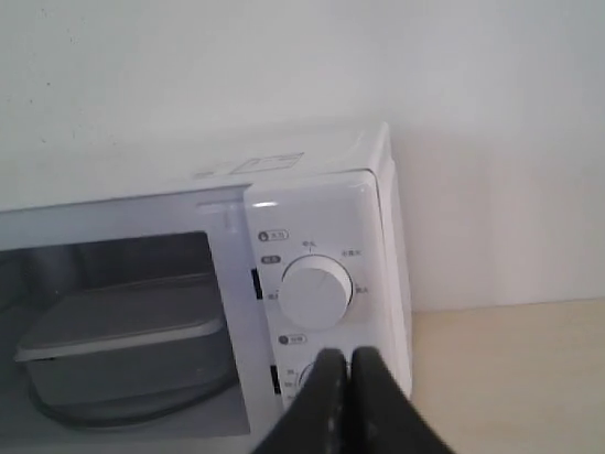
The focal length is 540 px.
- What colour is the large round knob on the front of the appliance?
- White
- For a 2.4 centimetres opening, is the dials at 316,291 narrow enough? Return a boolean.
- False
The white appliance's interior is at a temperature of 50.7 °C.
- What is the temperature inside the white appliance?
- 50.7 °C
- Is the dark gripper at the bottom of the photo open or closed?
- Closed
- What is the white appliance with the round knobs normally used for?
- It is normally used for heating or cooking food.
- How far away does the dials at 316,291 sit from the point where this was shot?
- 33.5 centimetres
